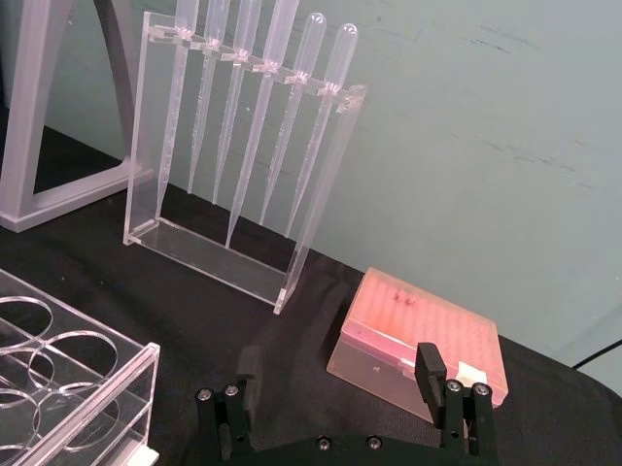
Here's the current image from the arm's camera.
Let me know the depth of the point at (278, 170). 30.7 centimeters.
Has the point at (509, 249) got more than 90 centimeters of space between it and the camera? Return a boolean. False
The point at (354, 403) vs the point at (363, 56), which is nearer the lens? The point at (354, 403).
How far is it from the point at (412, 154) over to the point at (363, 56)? 17.9 centimeters.
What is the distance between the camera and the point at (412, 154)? 65.3 centimeters.
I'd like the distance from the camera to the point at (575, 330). 69.8 centimeters.
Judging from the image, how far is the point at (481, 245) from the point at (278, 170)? 50.8 centimeters.
